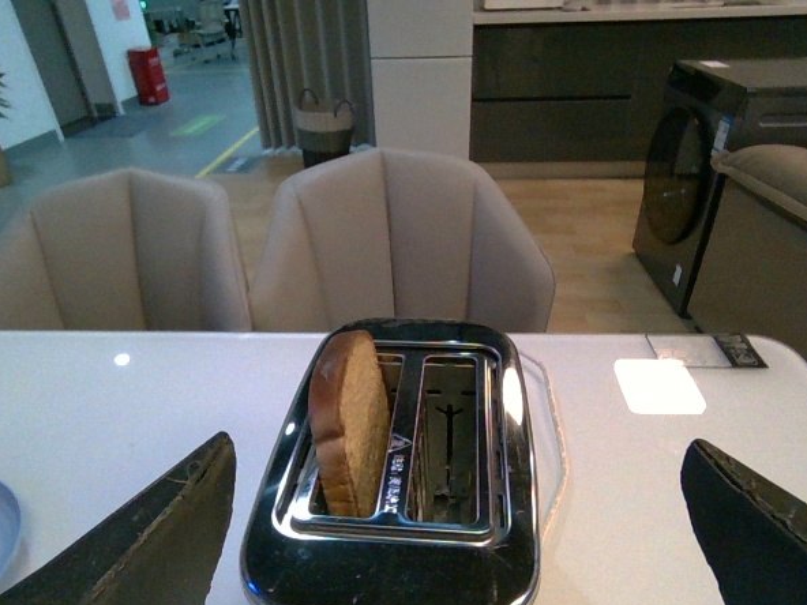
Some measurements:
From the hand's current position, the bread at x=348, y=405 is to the left.
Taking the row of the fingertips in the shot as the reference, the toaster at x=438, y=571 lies below it.
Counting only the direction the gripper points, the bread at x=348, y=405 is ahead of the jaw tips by 165 mm.
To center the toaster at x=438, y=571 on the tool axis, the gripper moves 3 mm right and 149 mm down.
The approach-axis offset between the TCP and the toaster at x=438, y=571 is 84 mm.
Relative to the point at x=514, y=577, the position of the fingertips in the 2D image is higher.
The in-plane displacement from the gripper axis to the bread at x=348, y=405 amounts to 44 mm left and 116 mm down.
